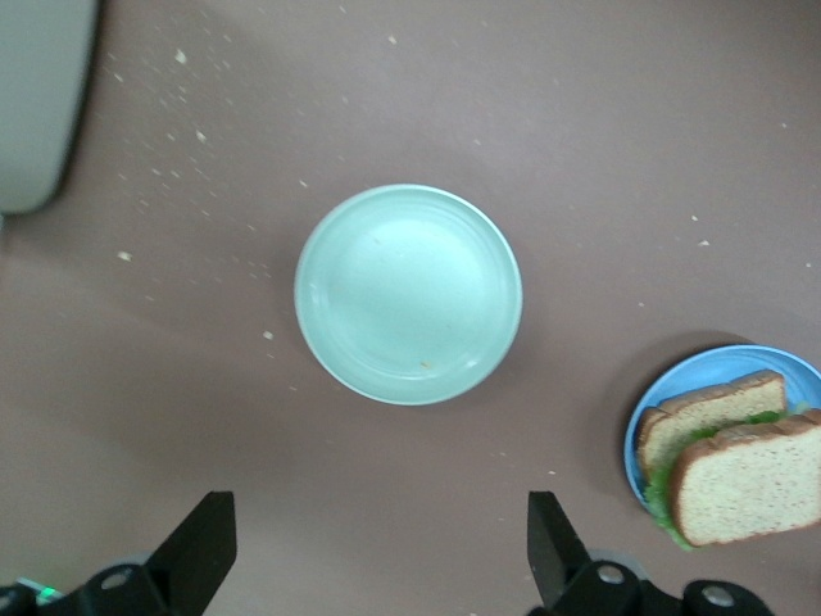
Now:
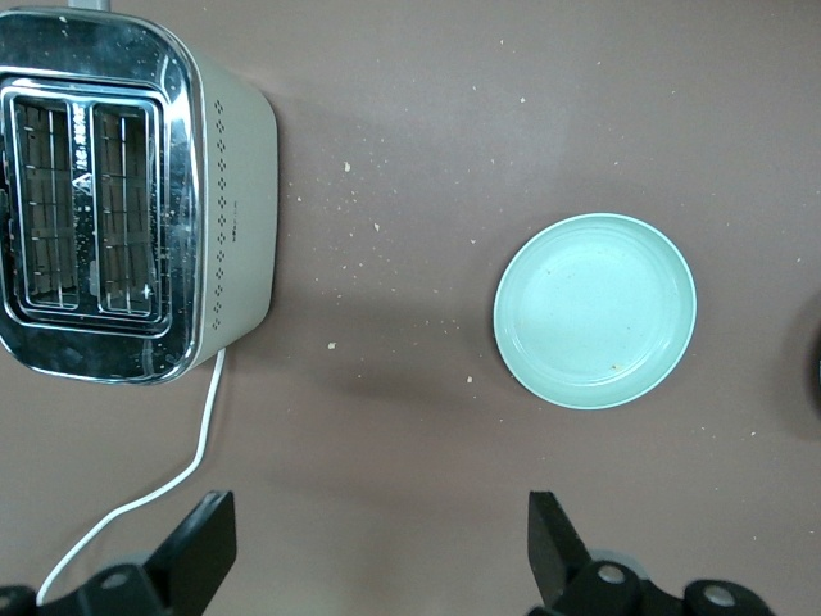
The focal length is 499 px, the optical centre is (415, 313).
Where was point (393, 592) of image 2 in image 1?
[142, 541]
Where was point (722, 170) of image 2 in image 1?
[587, 184]
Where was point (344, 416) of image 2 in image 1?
[124, 338]
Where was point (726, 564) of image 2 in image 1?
[493, 596]
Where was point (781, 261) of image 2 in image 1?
[623, 300]
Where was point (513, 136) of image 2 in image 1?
[373, 78]
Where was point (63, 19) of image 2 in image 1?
out of view
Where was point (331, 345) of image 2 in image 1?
[125, 256]
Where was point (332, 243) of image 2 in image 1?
[148, 140]
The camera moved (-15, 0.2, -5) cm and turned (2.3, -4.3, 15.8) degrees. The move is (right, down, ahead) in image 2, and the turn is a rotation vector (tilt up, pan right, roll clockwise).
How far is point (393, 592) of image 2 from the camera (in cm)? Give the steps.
Match in image 1: (142, 541)
Lens distortion: small
Corrected for the turn = (142, 541) rotated by (-2.3, 4.3, -15.8) degrees = (256, 618)
Parallax in x = 256 - 393 = -137 px
Pixels from centre = 256 - 415 = -159 px
Depth = (focal length * move right - pixels from centre * move ahead) / parallax = (499 * (-15) - (-159) * (-5)) / (-137) = (-7485 - 795) / (-137) = -8280 / (-137) = 60.4 cm
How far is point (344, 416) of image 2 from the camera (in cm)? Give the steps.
Match in image 1: (124, 338)
Lens distortion: small
Corrected for the turn = (124, 338) rotated by (-2.3, 4.3, -15.8) degrees = (190, 427)
Parallax in x = 190 - 344 = -154 px
Pixels from centre = 190 - 415 = -225 px
Depth = (focal length * move right - pixels from centre * move ahead) / parallax = (499 * (-15) - (-225) * (-5)) / (-154) = (-7485 - 1125) / (-154) = -8610 / (-154) = 55.9 cm
